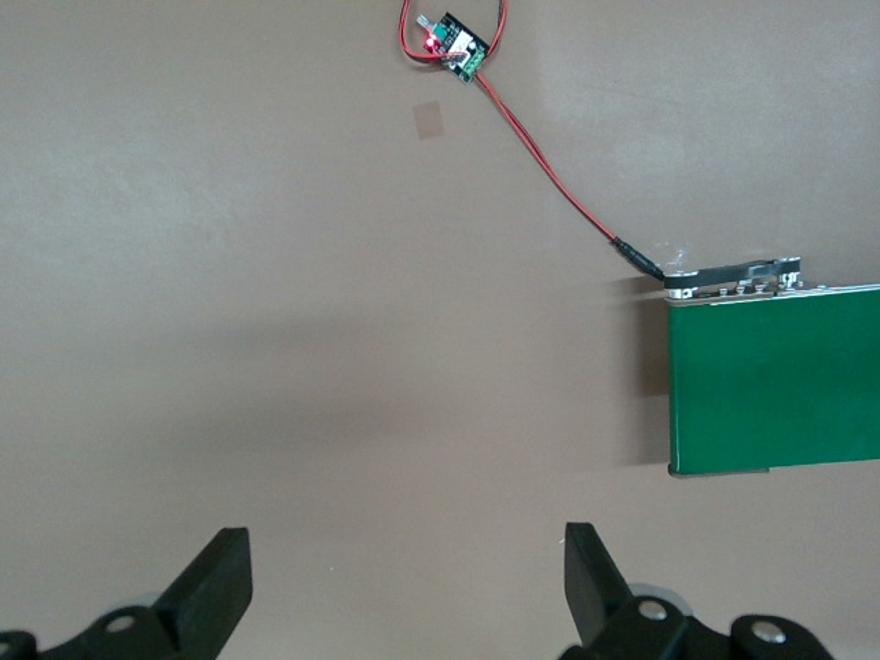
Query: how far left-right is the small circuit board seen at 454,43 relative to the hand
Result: Right by 1.8 cm.
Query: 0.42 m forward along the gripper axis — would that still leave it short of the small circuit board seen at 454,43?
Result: No.
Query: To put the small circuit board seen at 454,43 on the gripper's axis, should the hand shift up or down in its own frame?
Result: Up.
